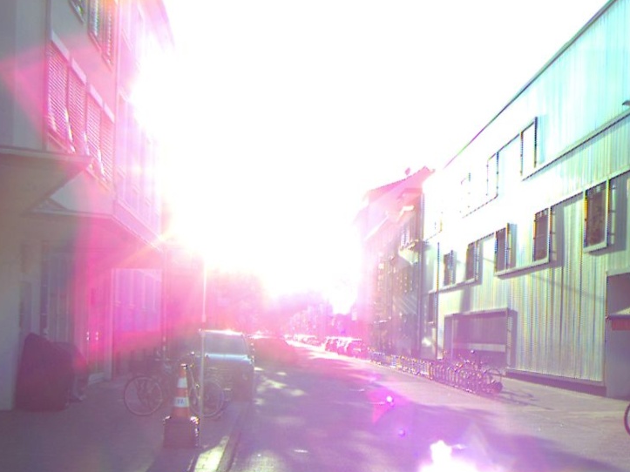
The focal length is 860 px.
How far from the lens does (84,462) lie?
9.71m

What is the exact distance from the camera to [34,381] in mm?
14589

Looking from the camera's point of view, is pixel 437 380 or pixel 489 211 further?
pixel 489 211

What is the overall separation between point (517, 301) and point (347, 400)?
15429mm

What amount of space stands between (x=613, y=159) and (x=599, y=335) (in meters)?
5.20

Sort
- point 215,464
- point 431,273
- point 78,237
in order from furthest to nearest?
1. point 431,273
2. point 78,237
3. point 215,464

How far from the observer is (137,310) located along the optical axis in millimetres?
29095

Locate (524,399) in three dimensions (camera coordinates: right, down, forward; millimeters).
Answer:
(5955, 4465, 23998)

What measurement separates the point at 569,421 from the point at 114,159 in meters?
15.1

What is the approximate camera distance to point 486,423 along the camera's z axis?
16999 mm

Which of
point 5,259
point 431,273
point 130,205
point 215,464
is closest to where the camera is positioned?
point 215,464

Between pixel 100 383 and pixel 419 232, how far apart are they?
1708 inches

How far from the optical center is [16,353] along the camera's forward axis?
14.9 m

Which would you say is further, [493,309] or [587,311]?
[493,309]

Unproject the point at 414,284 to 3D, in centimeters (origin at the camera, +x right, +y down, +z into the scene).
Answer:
(716, 335, 6165)

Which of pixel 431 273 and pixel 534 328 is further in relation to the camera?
pixel 431 273

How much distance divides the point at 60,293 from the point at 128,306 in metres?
8.86

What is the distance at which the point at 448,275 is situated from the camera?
5195 centimetres

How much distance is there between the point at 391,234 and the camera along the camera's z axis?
7638cm

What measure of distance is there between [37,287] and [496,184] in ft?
89.3

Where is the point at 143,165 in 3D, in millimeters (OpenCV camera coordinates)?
(-5886, -2288, 30597)

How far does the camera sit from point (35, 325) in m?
16.3

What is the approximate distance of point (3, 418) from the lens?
1316 centimetres
